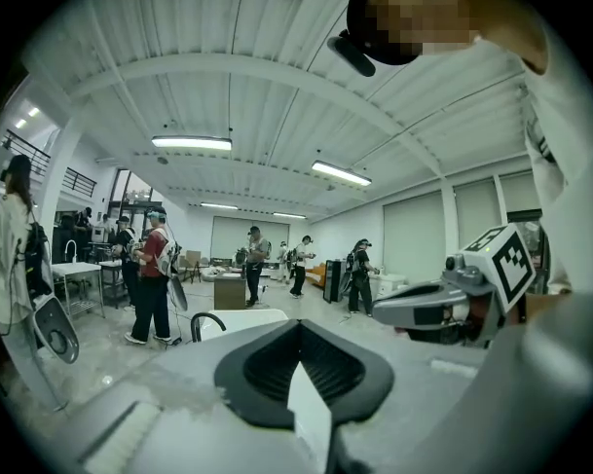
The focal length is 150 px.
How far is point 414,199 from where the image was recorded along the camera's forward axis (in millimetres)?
2653

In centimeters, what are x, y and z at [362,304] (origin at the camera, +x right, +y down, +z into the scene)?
(158.6, 159.1, 313.4)

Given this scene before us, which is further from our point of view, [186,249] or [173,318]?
[186,249]

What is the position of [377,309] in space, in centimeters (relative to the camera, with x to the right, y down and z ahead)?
(10.1, 8.9, 15.7)

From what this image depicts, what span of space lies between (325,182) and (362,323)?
2904mm

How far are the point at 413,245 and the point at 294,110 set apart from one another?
126.15 inches

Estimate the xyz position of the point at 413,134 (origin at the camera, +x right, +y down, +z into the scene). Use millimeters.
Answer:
(1588, -1424, 1483)

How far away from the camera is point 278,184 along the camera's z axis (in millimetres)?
3579

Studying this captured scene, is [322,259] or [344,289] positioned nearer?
[344,289]

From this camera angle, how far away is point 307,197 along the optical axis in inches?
169.61

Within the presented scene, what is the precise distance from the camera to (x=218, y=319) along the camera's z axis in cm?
61.0

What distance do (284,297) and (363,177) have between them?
10.791 ft

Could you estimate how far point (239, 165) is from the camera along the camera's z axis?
2.602 meters

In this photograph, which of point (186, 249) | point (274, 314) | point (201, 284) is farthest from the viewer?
point (186, 249)

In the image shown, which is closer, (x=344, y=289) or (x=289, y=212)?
(x=344, y=289)

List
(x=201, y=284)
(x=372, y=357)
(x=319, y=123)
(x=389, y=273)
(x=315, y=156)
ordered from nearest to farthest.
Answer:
(x=372, y=357), (x=319, y=123), (x=315, y=156), (x=389, y=273), (x=201, y=284)

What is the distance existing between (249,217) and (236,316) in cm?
461.6

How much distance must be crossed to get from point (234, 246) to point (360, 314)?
480.1 cm

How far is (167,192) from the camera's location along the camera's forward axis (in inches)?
137.94

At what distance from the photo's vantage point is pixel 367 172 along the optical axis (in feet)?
8.728

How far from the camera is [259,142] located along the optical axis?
208.9cm

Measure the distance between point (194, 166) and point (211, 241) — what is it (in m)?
3.377

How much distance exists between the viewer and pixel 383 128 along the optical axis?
135.8cm
